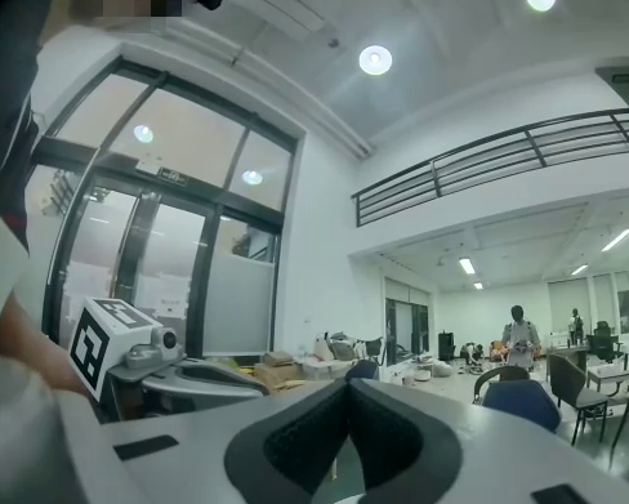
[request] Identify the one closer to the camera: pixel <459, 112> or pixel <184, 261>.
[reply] The nearer one is pixel <184, 261>.
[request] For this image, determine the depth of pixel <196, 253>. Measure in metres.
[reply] Somewhere near 2.52 m.
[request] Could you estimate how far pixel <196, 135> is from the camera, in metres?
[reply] 2.89 m from the camera.
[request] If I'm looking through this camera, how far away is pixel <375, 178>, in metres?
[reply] 4.10 m.
